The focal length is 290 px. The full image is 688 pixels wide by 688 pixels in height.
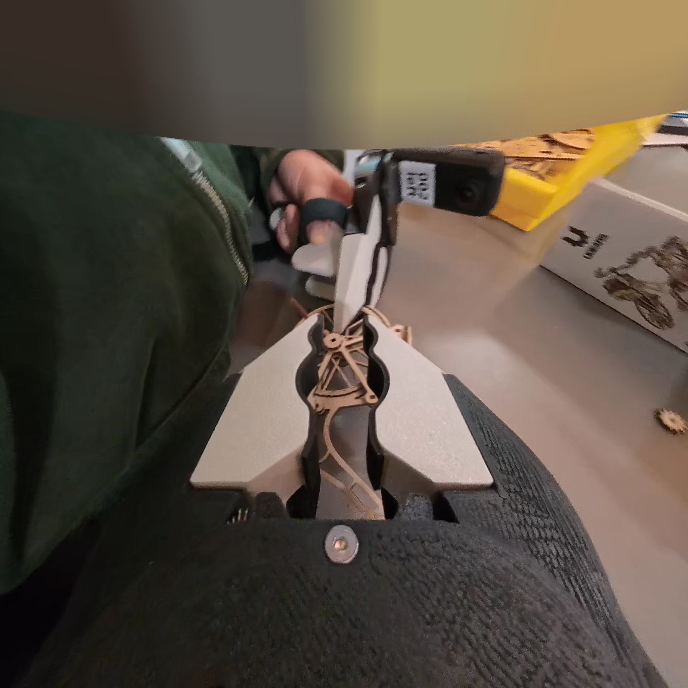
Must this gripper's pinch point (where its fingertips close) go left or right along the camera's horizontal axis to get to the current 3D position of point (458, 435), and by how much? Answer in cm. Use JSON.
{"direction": "right", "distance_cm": 3.0}

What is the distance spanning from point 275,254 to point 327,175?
89mm

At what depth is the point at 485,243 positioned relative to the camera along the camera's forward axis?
0.291 metres

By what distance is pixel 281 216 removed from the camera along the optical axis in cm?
25.7

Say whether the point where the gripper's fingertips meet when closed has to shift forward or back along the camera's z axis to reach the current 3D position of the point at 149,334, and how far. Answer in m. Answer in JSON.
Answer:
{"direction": "back", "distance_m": 0.035}

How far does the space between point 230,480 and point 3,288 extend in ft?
0.283

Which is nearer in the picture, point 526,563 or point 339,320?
point 526,563

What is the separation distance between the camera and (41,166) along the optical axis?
0.089m

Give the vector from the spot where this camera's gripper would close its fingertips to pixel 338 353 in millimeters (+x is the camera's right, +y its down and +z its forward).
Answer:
(-3, 19, 22)

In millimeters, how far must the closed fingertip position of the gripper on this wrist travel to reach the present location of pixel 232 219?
87

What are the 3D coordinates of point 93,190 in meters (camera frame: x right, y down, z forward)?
(-0.088, -0.054, 0.101)

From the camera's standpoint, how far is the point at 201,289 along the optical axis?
146mm

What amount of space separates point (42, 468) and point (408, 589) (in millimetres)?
111

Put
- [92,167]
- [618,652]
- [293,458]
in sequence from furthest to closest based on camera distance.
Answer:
[92,167] → [293,458] → [618,652]

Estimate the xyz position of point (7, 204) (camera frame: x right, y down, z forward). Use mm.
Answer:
(-97, -40, 83)

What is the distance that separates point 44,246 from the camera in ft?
0.294

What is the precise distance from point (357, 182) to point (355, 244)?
4.6 centimetres

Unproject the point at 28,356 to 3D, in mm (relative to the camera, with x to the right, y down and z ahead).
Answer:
(-94, 4, 86)

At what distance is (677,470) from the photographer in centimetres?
17.0

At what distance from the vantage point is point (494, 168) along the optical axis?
0.204 meters

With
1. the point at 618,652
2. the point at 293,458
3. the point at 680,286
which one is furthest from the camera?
the point at 680,286

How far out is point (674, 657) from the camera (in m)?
0.127

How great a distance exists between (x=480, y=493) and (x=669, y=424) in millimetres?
215

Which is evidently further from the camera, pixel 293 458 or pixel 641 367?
pixel 641 367

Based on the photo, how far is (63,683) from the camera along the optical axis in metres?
0.038

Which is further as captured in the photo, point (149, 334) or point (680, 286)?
point (680, 286)

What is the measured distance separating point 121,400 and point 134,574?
0.078 m
